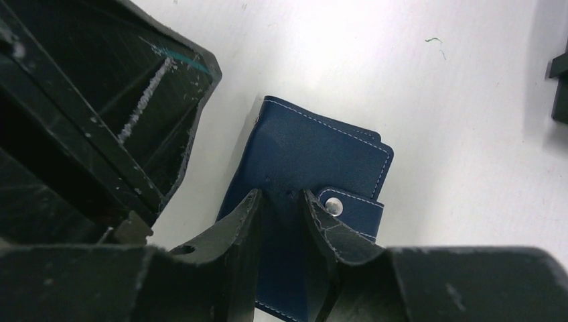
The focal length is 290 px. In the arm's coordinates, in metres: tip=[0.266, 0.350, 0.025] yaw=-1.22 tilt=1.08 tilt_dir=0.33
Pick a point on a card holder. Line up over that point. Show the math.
Card holder: at (315, 151)
Where the gripper would land: (279, 195)
Error right in the image ≈ 0.019 m
Error up in the image ≈ 0.023 m
Image right, in the arm's axes = (cos(yaw), sin(yaw)) = (cos(-1.22), sin(-1.22)) = (0.344, -0.939)
Image up, in the arm's axes = (-sin(yaw), cos(yaw)) = (0.939, 0.344)
Move = error right · image right + error up · image up = 0.019 · (0.344, -0.939) + 0.023 · (0.939, 0.344) = (0.028, -0.010) m
New position = tip + move = (0.266, 0.350) + (0.028, -0.010) = (0.294, 0.340) m
Distance to move = √(0.028² + (-0.010)²) = 0.030 m
Already lined up (within 0.02 m)? 0.030 ≥ 0.02, so no
